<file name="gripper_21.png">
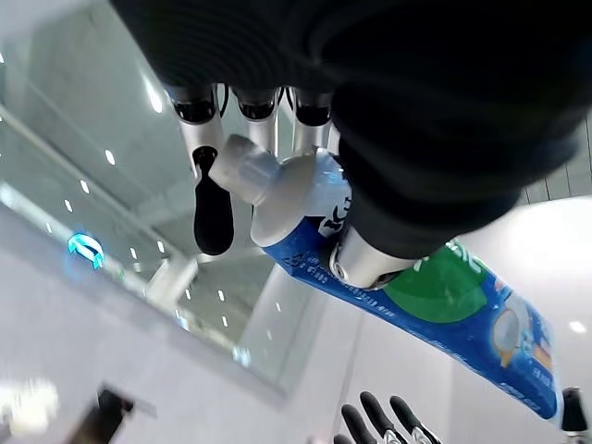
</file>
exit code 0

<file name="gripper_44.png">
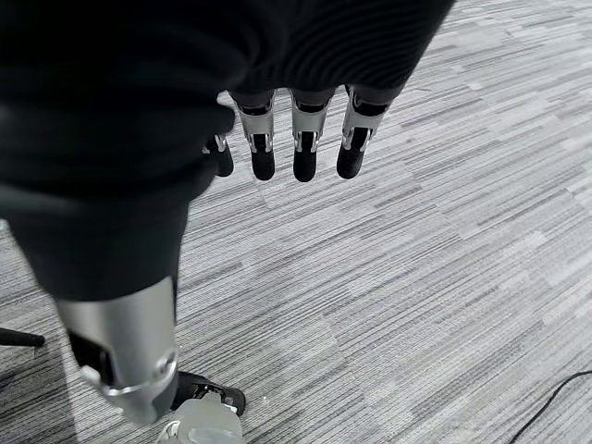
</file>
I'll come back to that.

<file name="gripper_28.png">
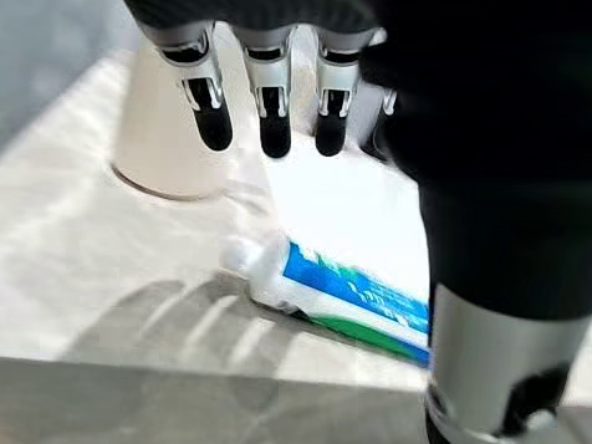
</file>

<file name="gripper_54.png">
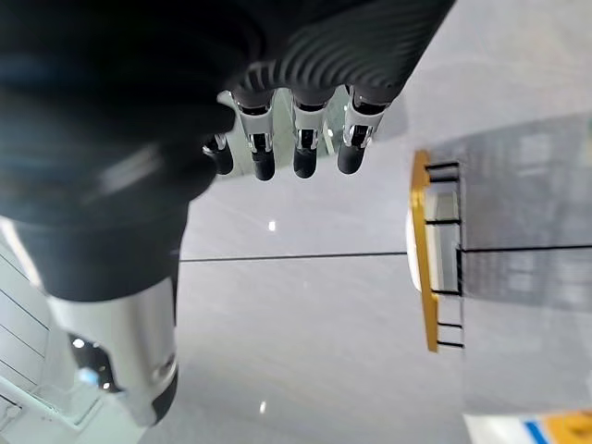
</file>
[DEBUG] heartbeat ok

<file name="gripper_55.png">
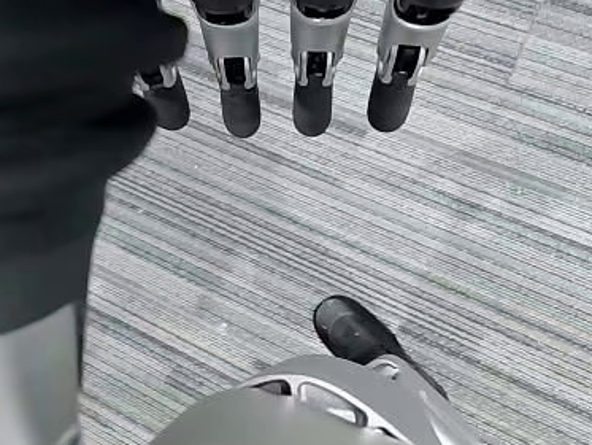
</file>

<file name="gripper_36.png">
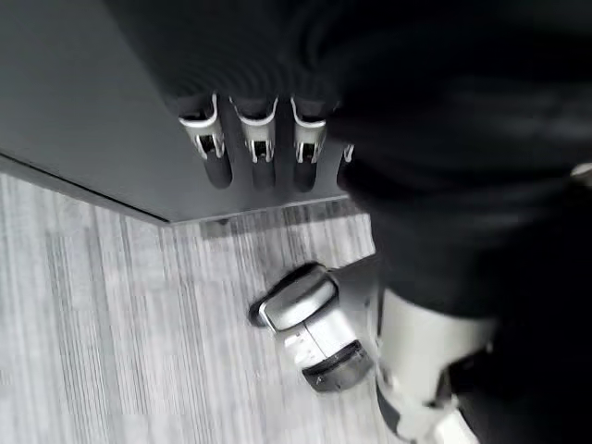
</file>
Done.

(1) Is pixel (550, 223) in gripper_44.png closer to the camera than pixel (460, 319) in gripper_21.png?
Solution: No
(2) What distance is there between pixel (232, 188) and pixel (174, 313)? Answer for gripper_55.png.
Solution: Around 0.170 m
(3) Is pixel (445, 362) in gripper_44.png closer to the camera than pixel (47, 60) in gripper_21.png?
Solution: No
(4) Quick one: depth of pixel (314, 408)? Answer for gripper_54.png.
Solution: Around 1.098 m
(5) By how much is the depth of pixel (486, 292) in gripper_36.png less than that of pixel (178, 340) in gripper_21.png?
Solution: 0.456 m
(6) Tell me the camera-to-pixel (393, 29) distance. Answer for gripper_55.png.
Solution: Around 0.145 m
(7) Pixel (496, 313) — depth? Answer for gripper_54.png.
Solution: Around 0.561 m
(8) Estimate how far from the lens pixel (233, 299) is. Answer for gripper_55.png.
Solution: Around 0.602 m
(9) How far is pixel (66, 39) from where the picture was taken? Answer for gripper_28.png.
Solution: Around 0.528 m
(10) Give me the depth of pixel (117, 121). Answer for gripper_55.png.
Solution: Around 0.061 m
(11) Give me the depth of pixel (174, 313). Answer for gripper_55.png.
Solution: Around 0.609 m
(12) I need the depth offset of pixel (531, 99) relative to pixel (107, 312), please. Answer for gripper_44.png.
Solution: Around 0.980 m
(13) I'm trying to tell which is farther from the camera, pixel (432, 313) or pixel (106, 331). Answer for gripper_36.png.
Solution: Pixel (106, 331)
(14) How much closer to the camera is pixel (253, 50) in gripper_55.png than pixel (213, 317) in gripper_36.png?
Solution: 0.444 m
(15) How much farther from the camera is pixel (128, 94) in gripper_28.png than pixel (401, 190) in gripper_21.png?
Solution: 0.197 m
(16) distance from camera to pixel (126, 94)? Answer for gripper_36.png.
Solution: Around 0.088 m
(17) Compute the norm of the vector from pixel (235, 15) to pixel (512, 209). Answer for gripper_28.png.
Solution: Around 0.067 m
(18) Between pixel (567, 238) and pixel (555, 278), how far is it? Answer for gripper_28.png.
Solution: Around 0.010 m
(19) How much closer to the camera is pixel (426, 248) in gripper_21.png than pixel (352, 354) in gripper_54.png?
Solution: 0.717 m
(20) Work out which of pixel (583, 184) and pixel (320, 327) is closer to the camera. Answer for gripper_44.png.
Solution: Pixel (320, 327)
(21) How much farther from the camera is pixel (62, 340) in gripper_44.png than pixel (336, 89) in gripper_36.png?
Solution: 0.539 m
